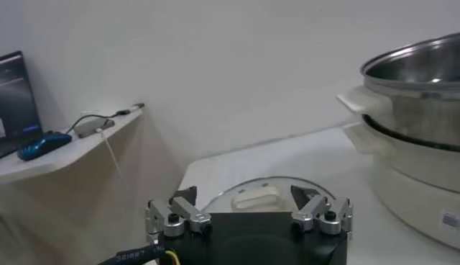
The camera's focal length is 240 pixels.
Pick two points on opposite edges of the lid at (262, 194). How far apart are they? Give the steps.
Actual size ≈ 23.5 cm
Endpoints: (219, 195), (330, 193)
Size in pixels = √((330 - 219)² + (195 - 193)²) = 111 px
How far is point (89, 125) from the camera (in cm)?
56.5
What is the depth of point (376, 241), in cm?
33.1
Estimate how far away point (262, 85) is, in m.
0.675
